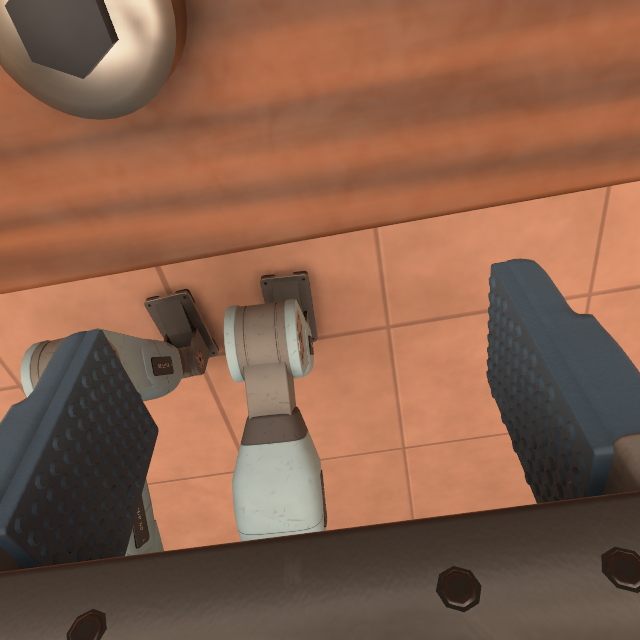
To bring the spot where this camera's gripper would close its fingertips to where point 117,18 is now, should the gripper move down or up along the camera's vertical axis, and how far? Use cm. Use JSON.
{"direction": "up", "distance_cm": 15.6}

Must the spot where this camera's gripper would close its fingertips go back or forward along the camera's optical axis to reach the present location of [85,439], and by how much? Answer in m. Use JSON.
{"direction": "back", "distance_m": 0.022}

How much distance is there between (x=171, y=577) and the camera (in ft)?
0.21

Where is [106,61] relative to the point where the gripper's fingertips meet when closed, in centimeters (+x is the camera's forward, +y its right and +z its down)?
(13.4, -10.5, -14.1)

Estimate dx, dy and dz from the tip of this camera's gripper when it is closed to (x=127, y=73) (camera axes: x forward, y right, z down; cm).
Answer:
(13.8, -9.6, -13.7)

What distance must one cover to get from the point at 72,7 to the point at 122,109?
0.181 feet

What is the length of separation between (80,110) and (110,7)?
0.06 meters

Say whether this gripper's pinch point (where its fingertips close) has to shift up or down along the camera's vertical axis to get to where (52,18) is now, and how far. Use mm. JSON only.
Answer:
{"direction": "up", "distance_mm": 149}

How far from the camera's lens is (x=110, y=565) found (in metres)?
0.07

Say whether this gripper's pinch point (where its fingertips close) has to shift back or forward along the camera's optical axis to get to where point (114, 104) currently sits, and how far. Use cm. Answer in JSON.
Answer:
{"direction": "forward", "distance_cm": 14.9}

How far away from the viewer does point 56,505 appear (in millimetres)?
96

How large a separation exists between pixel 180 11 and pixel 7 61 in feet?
0.30

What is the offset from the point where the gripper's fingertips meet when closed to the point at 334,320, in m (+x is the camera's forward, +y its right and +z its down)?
(1.297, 0.044, -0.008)

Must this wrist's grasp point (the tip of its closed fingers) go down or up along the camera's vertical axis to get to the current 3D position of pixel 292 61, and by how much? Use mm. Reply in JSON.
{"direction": "up", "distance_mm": 162}

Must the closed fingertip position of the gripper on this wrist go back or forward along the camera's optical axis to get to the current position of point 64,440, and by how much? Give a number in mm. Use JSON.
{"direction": "back", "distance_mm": 29}

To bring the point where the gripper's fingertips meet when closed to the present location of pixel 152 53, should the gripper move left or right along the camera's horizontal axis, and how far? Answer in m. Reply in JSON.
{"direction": "left", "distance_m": 0.082}

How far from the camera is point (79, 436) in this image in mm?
107

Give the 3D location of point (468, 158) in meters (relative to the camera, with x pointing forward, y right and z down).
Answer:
(0.348, 0.100, -0.109)

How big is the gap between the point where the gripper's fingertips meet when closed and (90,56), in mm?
212

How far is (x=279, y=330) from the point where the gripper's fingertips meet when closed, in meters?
0.69
